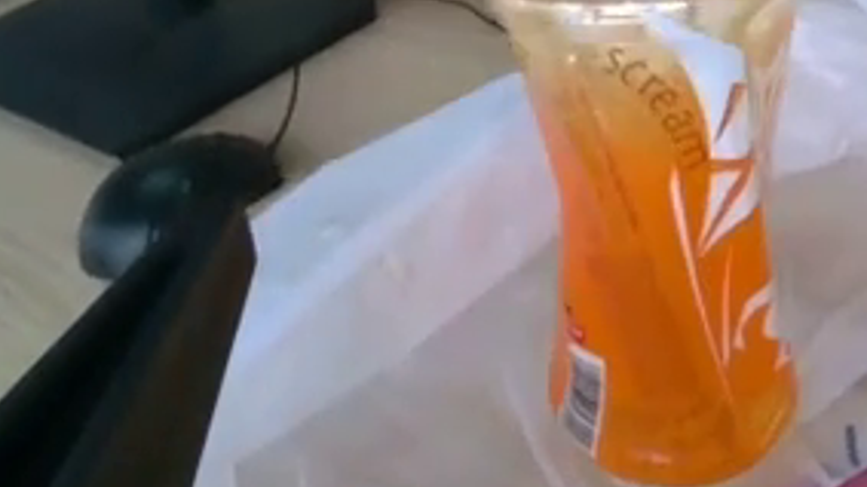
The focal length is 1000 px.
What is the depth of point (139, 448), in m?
0.088
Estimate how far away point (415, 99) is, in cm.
47.9
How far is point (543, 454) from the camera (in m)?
0.273
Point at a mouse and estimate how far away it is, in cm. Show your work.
Pixel: (197, 173)
Opposite edges: (81, 240), (258, 143)
Span in pixels = √((258 − 81)² + (240 − 143)²) = 202 px
True span ≈ 7.9 cm
Depth = focal length × true span ÷ span in pixels = 1000 × 7.9 ÷ 202 = 39.1 cm
